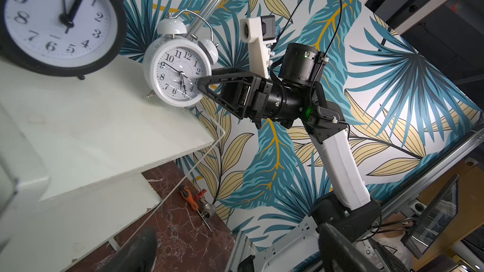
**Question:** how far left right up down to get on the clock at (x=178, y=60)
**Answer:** left 7.7cm, up 5.4cm

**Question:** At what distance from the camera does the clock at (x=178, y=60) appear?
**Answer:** approx. 24.2cm

